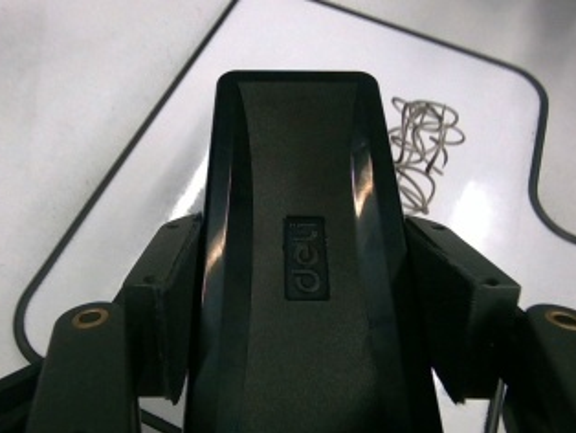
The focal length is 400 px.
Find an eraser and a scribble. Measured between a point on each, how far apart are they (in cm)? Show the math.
Eraser: at (303, 255), depth ≈ 8.2 cm
Scribble: at (424, 145), depth ≈ 17.2 cm
Gap across the image ≈ 7.3 cm
Depth gap = 17.2 - 8.2 = 9.0 cm
Total distance = √(gap across the image² + depth gap²) = √(7.3² + 9.0²) = 11.6 cm
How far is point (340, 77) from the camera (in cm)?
10.3
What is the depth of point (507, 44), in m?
0.207
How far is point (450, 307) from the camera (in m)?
0.069
